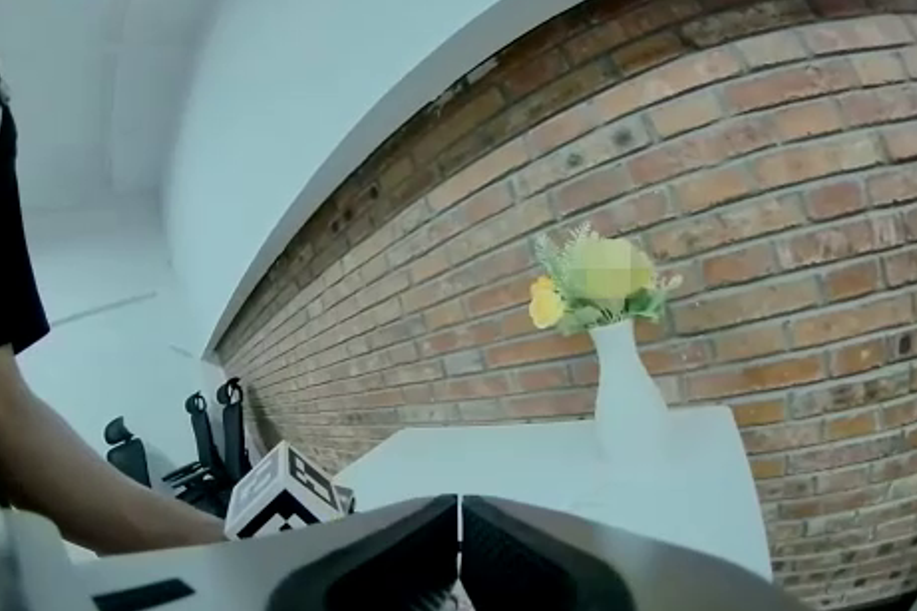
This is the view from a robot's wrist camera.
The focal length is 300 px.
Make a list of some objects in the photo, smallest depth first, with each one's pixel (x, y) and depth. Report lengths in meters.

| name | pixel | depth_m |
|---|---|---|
| yellow flower bouquet | [589, 281] | 0.325 |
| white vase | [631, 412] | 0.342 |
| black office chair | [237, 460] | 1.434 |

